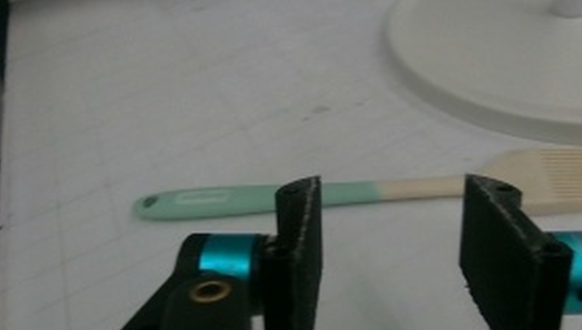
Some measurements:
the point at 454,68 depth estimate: 23 centimetres
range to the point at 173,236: 20 centimetres
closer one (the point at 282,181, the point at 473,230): the point at 473,230
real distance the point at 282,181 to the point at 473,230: 12 centimetres
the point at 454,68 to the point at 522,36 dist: 5 centimetres
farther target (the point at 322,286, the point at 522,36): the point at 522,36
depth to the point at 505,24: 25 centimetres
